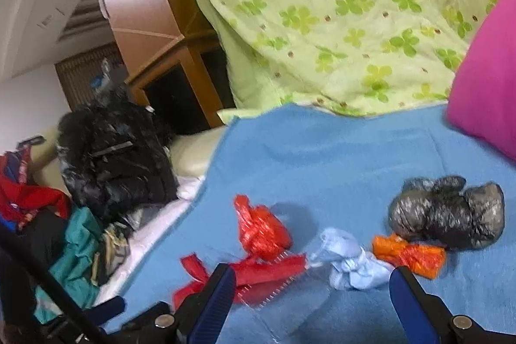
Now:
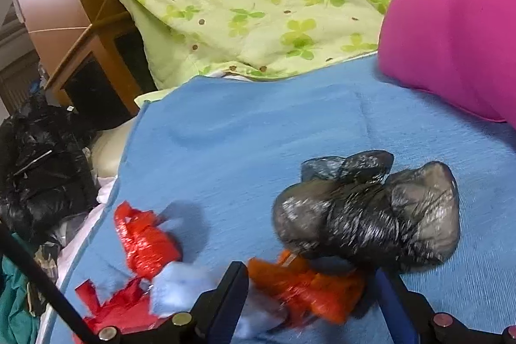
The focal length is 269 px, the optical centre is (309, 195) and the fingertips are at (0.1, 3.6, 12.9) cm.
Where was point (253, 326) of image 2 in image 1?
[376, 276]
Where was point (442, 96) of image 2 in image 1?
[494, 144]
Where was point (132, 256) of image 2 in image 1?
[252, 236]
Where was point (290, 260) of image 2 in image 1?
[399, 239]
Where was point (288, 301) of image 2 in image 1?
[400, 262]
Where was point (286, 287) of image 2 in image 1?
[400, 252]
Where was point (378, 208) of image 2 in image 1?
[460, 206]
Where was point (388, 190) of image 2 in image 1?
[466, 196]
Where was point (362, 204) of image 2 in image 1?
[450, 204]
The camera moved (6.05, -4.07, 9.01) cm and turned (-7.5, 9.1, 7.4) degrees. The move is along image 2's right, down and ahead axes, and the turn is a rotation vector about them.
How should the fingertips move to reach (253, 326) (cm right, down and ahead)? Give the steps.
Match in image 1: (376, 276)
Lens distortion: too large to triangulate
Estimated depth ≈ 14.1 cm
Right of the camera ≈ -3.3 cm
Down from the camera ≈ 7.6 cm
From the fingertips = (right, down, depth) - fingertips = (-3.3, 7.6, 14.1) - (0.1, 3.6, 12.9) = (-3.4, 4.0, 1.2) cm
Between the fingers? no
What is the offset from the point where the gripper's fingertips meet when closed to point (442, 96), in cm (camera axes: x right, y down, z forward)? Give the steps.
Match in image 1: (494, 144)
Lens distortion: too large to triangulate
Estimated depth ≈ 24.9 cm
Right of the camera ≈ 14.3 cm
Down from the camera ≈ -10.7 cm
From the fingertips = (right, down, depth) - fingertips = (14.3, -10.7, 24.9) - (0.1, 3.6, 12.9) = (14.2, -14.3, 12.0) cm
Between the fingers? no
